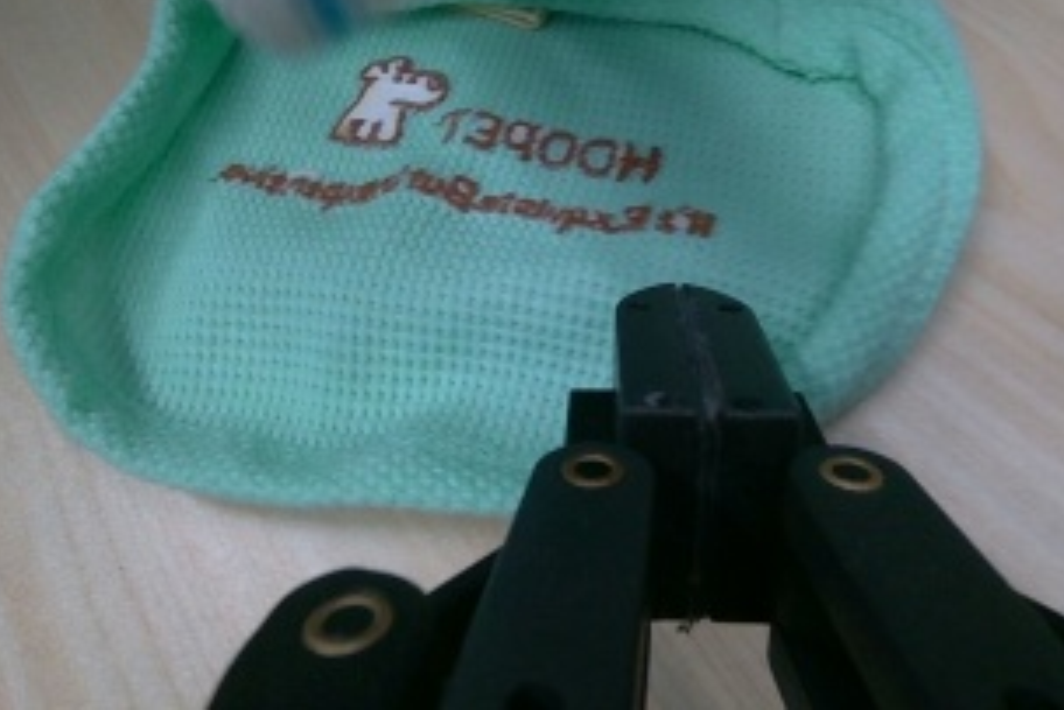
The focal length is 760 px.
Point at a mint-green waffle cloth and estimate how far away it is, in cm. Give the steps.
Location: (341, 236)
Endpoints: (8, 334), (959, 68)
Size in pixels = √((959 - 8)² + (334 - 68)²) = 988 px
Physical size ≈ 17.9 cm
Distance from the camera = focal length × physical size / size in pixels = 760 × 17.9 / 988 = 13.8 cm
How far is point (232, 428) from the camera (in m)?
0.113
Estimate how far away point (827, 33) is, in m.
0.146
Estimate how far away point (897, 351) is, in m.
0.115
